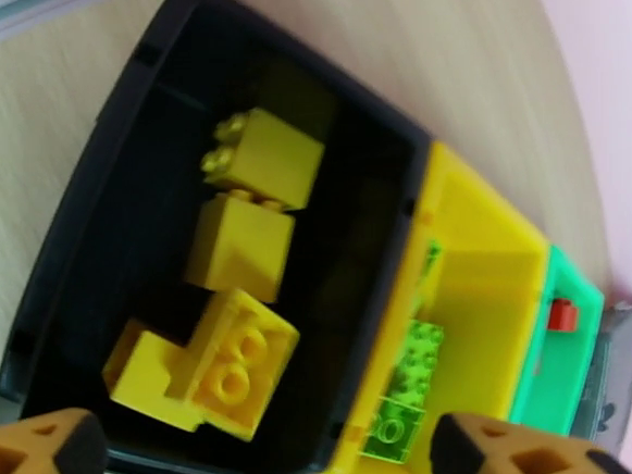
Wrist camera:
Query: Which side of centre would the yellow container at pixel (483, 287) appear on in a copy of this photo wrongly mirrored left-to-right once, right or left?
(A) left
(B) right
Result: (A) left
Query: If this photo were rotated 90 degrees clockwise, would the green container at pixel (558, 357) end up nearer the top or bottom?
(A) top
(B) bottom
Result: (B) bottom
